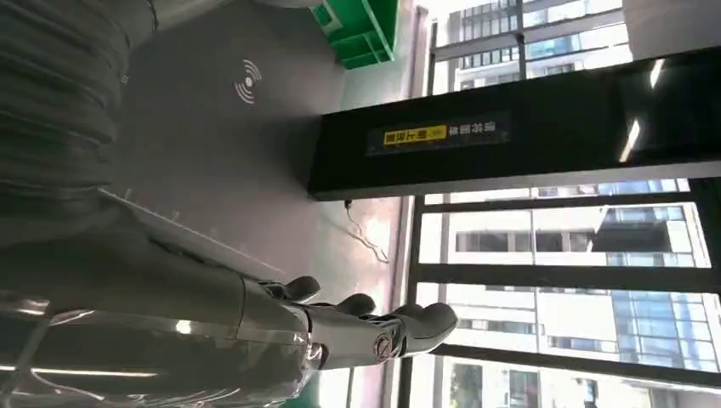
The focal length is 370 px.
Which one's further back, the spot at pixel column 206, row 225 or the spot at pixel column 443, row 290? Answer: the spot at pixel column 443, row 290
Distance of the spot at pixel column 381, row 189 from camera < 30 inches? Write 1 for yes and 0 for no. Answer: 1
distance from camera to the spot at pixel column 266, row 149? Answer: approx. 19.6 inches
The spot at pixel column 668, row 128 is how far from the camera? Answer: approx. 16.1 inches
Checking: how far is the spot at pixel column 513, row 165 from my camera right now? Answer: approx. 18.2 inches
please estimate depth for the spot at pixel column 553, row 102 Answer: approx. 18.5 inches
